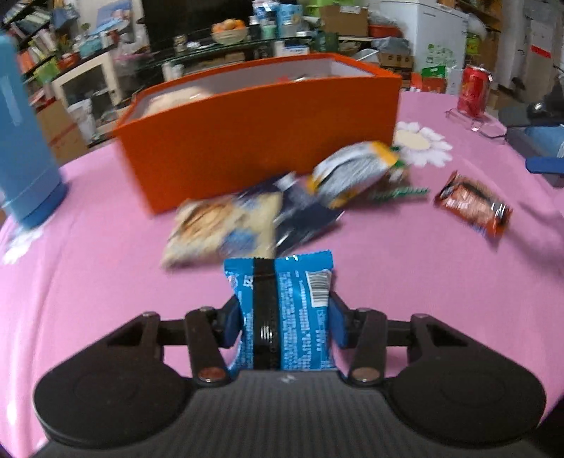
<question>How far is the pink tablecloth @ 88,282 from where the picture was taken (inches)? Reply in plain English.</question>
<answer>The pink tablecloth @ 88,282 appears at a camera distance of 7.4 inches.</answer>
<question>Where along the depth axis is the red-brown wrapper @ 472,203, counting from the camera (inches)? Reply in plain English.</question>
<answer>The estimated depth of the red-brown wrapper @ 472,203 from the camera is 7.9 inches.</answer>
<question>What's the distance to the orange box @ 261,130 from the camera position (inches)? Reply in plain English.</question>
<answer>Looking through the camera, the orange box @ 261,130 is about 8.6 inches away.</answer>
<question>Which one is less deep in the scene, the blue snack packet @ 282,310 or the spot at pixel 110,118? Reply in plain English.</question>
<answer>Out of the blue snack packet @ 282,310 and the spot at pixel 110,118, closest to the camera is the blue snack packet @ 282,310.</answer>
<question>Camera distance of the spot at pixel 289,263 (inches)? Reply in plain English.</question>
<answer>From the lens, the spot at pixel 289,263 is about 5.8 inches away.</answer>
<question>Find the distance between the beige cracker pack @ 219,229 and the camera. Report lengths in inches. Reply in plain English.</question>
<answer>Measured from the camera, the beige cracker pack @ 219,229 is 7.4 inches away.</answer>
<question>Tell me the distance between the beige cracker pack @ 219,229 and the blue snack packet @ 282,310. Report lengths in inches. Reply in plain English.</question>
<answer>Straight-line distance, the beige cracker pack @ 219,229 to the blue snack packet @ 282,310: 3.4 inches.</answer>
